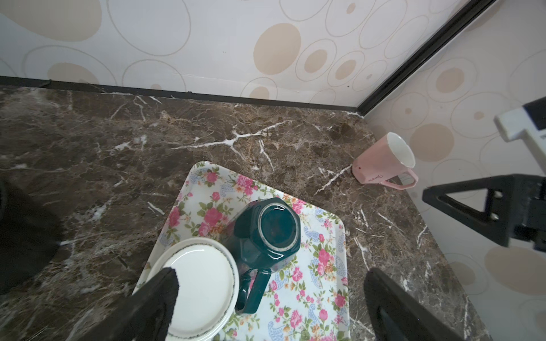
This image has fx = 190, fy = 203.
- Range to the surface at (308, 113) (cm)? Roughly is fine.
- Around 52 cm.
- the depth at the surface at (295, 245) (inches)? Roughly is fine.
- Its depth is about 8 in.
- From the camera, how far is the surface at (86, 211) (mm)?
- 225 mm.
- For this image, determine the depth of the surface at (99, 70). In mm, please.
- Around 308 mm.
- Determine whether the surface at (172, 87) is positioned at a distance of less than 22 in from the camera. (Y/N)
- Y
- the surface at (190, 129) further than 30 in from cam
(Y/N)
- N
